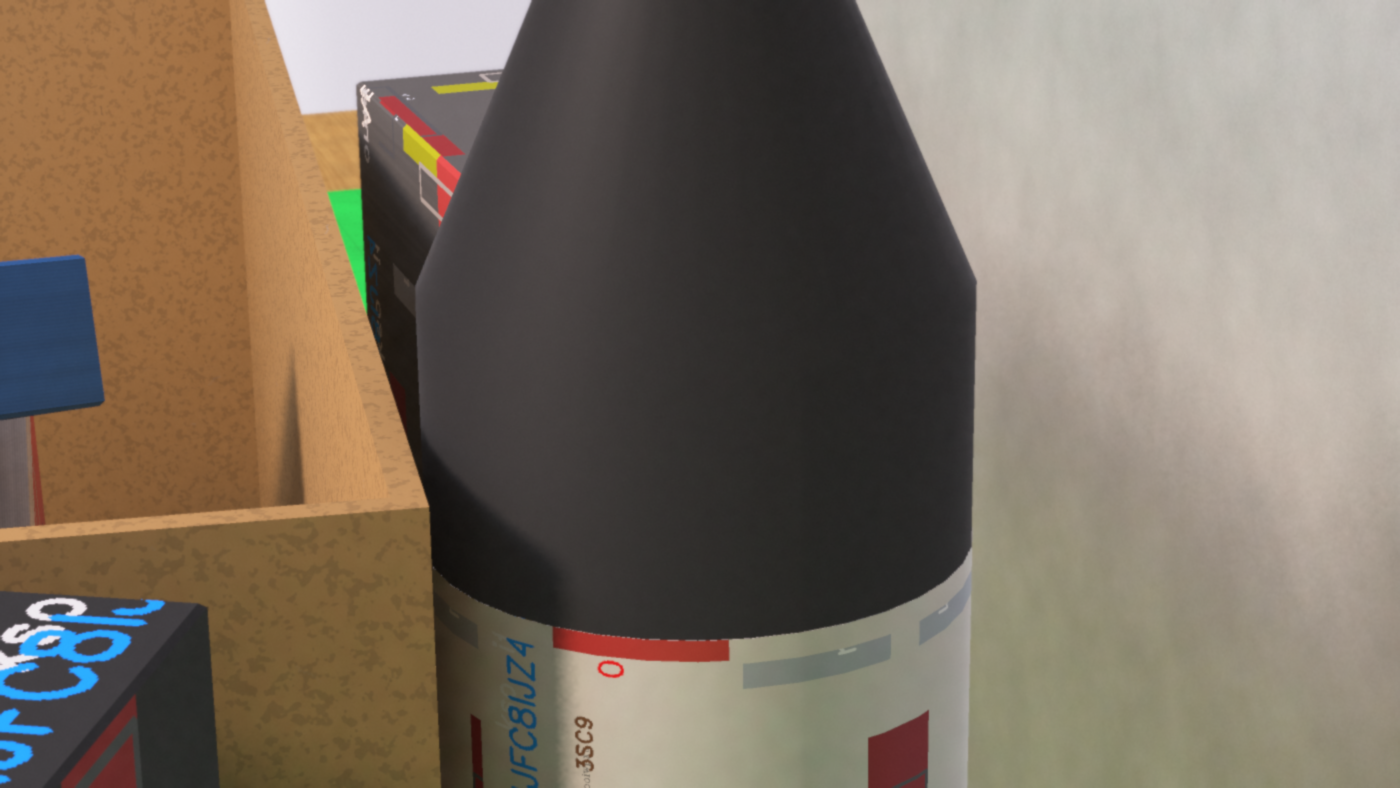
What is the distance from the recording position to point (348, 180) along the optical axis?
4733 mm

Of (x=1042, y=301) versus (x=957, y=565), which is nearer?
(x=957, y=565)

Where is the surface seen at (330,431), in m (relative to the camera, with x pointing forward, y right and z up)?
(0.488, -0.059, -0.006)

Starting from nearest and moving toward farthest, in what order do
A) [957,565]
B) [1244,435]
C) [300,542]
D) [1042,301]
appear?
[300,542] → [957,565] → [1244,435] → [1042,301]

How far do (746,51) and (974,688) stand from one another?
744 millimetres

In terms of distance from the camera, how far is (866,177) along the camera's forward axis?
1.272 ft

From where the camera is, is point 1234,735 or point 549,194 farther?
point 1234,735

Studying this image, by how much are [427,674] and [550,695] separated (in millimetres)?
19

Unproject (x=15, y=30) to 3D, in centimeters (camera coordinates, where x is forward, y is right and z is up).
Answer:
(74.2, -16.7, 8.8)

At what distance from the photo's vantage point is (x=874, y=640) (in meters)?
0.397

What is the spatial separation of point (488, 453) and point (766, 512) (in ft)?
0.122

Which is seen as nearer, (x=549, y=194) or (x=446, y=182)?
(x=549, y=194)

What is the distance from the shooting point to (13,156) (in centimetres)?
75.2

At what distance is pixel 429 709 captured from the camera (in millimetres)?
388

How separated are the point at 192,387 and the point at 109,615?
44.2 centimetres

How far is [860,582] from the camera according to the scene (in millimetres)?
393

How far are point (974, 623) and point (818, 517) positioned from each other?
718 millimetres

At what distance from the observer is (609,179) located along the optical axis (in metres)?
0.381

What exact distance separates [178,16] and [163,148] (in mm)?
34

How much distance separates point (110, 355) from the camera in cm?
77.3

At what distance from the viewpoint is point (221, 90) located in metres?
0.757

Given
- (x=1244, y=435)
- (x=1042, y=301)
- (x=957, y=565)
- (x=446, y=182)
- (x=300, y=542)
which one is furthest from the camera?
(x=1042, y=301)

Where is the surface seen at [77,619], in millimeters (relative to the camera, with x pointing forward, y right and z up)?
(342, -70, -25)
